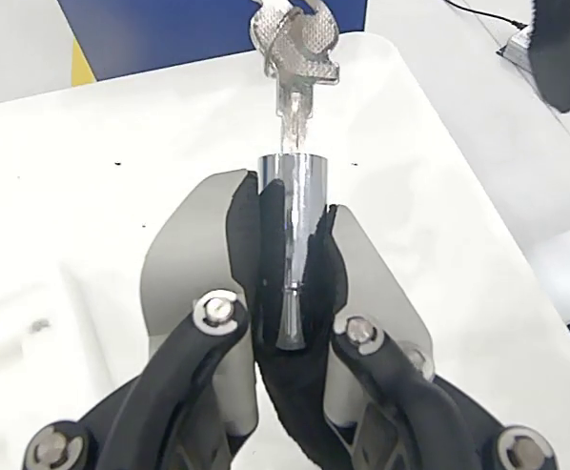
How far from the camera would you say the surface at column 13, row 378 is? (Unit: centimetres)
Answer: 34.9 centimetres from the camera.
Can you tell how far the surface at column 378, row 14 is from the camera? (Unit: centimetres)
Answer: Depth: 159.4 centimetres.
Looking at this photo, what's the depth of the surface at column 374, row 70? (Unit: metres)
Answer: 0.554 metres.
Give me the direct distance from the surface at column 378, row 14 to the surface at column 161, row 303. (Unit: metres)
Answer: Roughly 1.741 metres in a straight line.
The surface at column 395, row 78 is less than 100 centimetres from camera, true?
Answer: yep
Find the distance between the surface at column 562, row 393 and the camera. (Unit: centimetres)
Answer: The depth is 35.2 centimetres.
